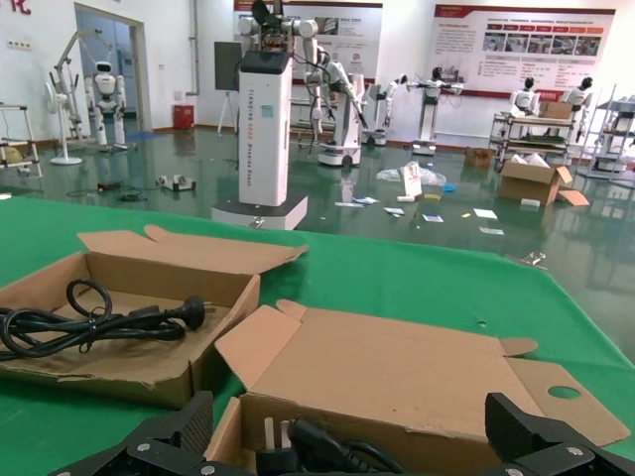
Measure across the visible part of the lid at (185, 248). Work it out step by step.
Actual size ≈ 31.0 cm
Edge pixels: (78, 234), (287, 262)
Size in pixels = sqrt((287 - 78)^2 + (262 - 234)^2) = 211 px
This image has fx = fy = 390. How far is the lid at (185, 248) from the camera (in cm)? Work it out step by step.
Distance from the camera = focal length * actual size / size in pixels = 390 * 31.0 / 211 = 57.3 cm
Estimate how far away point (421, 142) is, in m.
6.902
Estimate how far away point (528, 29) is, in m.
6.132
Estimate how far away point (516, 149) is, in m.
5.870
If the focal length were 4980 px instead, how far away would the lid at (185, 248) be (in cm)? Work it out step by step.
Distance from the camera = focal length * actual size / size in pixels = 4980 * 31.0 / 211 = 731.7 cm
